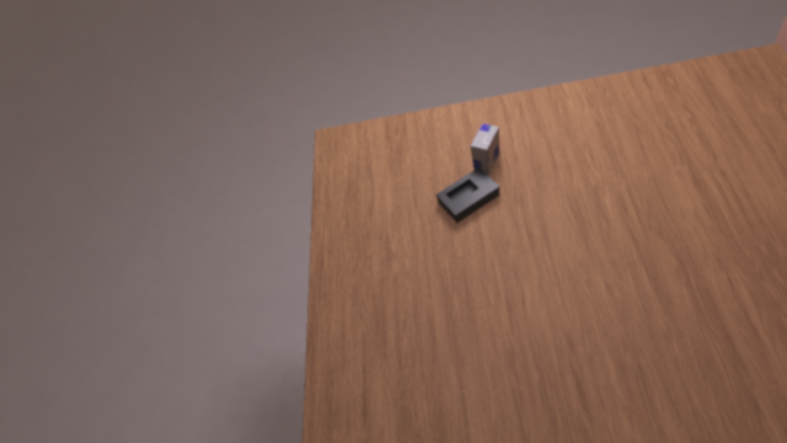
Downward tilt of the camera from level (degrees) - 53°
